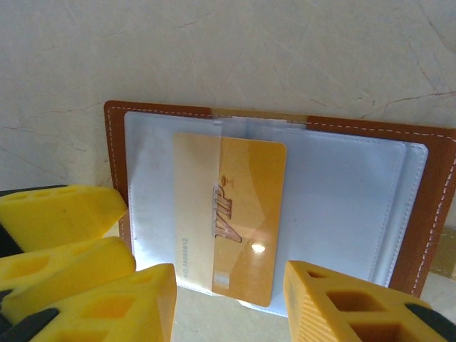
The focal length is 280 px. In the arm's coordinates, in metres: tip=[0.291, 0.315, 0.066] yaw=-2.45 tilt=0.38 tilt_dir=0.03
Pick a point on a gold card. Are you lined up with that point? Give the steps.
Gold card: pixel (247, 187)
Going straight down, the gripper lands at: (256, 226)
Error right in the picture: about -0.005 m
Error up in the picture: about 0.019 m
Picture right, in the arm's axes = (cos(yaw), sin(yaw)) = (cos(-2.45), sin(-2.45)) = (-0.770, -0.638)
Picture up, in the arm's axes = (-sin(yaw), cos(yaw)) = (0.638, -0.770)
Move = error right * picture right + error up * picture up = -0.005 * (-0.770, -0.638) + 0.019 * (0.638, -0.770) = (0.016, -0.011) m
New position = tip + move = (0.291, 0.315) + (0.016, -0.011) = (0.307, 0.304) m
Length of the move = sqrt(0.016^2 + (-0.011)^2) = 0.019 m
Lined up (within 0.02 m)? 0.019 < 0.02, so yes
